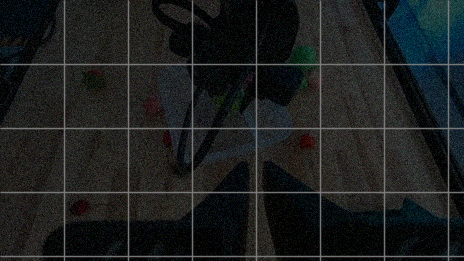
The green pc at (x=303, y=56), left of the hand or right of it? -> right
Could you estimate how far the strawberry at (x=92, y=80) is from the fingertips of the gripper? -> approximately 15.7 inches
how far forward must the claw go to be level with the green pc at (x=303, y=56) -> approximately 15.0 inches
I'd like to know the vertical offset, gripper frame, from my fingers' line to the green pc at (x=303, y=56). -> up by 1.3 inches
